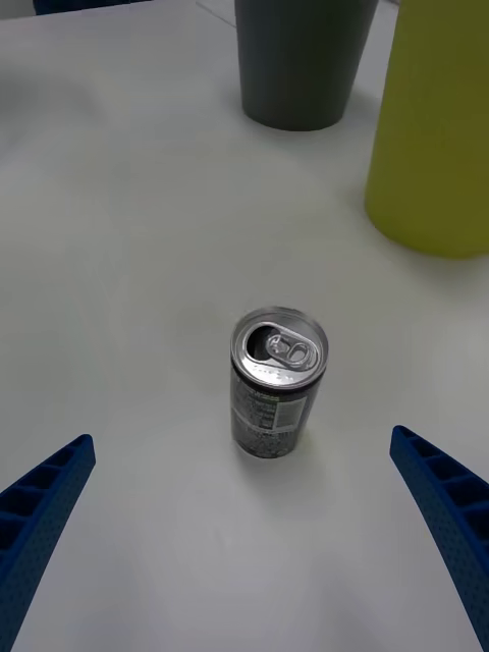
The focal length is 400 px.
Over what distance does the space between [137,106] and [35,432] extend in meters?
0.50

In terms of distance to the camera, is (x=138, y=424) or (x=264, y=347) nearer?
(x=264, y=347)

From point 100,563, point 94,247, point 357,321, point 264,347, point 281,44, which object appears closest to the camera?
point 264,347

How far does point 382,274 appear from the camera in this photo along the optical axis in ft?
1.27

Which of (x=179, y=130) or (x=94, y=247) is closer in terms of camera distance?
(x=94, y=247)

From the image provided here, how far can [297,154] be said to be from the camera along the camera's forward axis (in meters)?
0.52

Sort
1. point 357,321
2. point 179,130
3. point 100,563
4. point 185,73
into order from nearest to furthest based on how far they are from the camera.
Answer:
point 100,563, point 357,321, point 179,130, point 185,73

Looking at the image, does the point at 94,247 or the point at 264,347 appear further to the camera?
the point at 94,247

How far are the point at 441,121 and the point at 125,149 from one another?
1.216ft

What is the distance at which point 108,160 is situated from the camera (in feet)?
1.61

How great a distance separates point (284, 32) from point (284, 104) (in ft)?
0.27

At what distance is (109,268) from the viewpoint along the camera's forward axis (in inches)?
14.86

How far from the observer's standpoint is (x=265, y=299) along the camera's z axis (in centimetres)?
36.3

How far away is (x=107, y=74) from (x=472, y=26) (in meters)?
0.58

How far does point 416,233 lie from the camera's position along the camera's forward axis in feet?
1.30

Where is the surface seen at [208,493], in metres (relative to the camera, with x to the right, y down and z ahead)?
(-0.021, 0.106, 0.257)

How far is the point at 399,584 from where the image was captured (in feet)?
0.75

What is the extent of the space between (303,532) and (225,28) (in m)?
0.91

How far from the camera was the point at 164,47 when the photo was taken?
0.73 meters

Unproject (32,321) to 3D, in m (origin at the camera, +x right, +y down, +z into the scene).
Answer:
(-0.176, -0.006, 0.337)

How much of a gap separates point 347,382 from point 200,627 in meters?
0.19

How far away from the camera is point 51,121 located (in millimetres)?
547

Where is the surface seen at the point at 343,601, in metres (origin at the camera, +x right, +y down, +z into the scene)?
(0.058, 0.153, 0.222)
